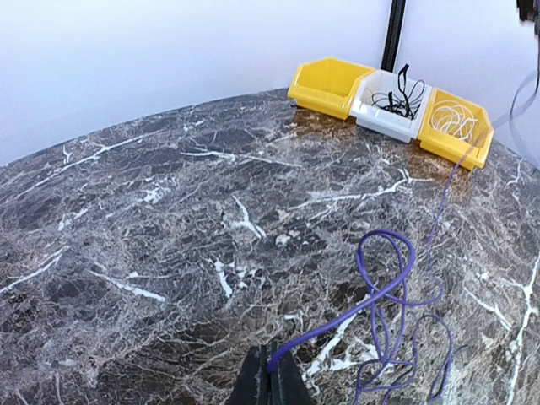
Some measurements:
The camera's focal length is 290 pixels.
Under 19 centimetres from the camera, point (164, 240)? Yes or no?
No

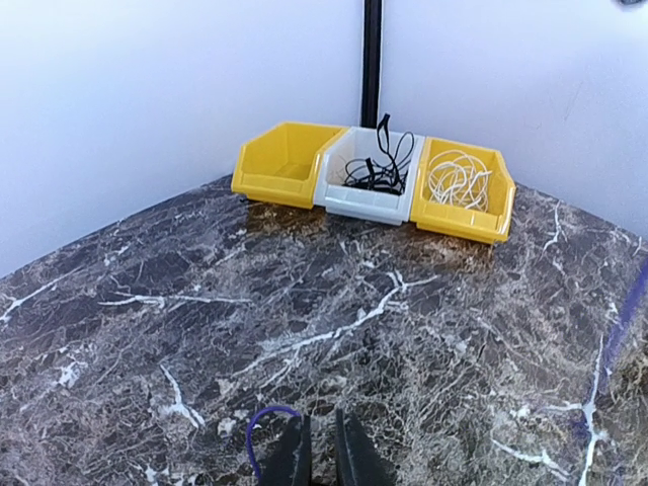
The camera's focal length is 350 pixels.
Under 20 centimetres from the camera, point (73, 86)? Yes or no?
No

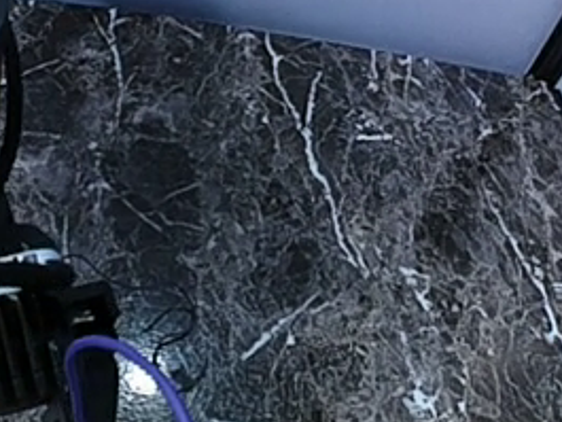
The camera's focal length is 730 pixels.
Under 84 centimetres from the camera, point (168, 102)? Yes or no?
Yes

